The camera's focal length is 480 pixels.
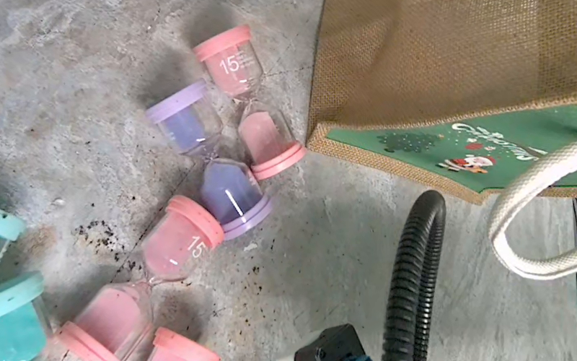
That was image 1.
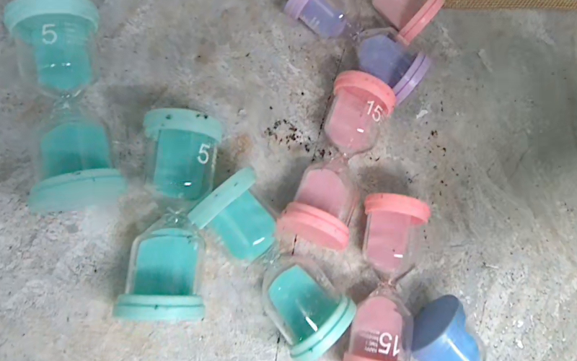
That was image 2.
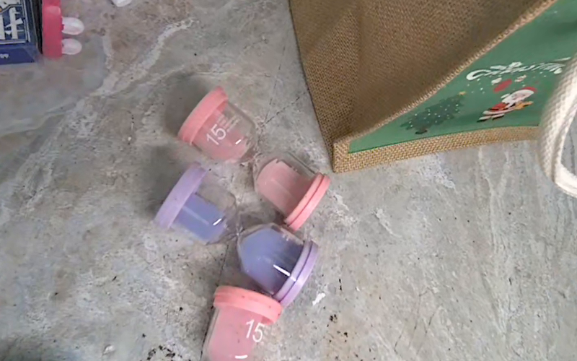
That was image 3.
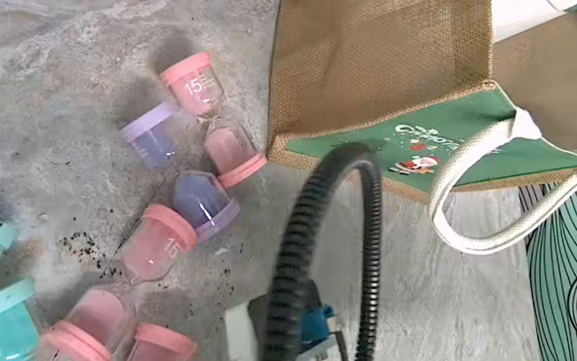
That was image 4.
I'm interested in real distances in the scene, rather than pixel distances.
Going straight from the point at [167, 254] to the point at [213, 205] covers 0.050 m.
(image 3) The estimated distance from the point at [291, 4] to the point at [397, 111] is 0.170 m.
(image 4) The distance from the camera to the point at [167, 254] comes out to 0.362 m.
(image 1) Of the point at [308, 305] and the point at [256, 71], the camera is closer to the point at [256, 71].
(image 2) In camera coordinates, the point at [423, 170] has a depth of 0.344 m.
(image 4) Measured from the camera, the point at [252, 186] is 0.457 m away.
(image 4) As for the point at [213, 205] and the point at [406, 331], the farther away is the point at [406, 331].
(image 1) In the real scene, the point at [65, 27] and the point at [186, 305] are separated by 0.189 m, point to point.
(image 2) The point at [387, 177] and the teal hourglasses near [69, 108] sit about 0.197 m from each other.
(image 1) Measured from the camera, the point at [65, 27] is 0.325 m away.
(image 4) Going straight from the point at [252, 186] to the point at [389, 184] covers 0.175 m.
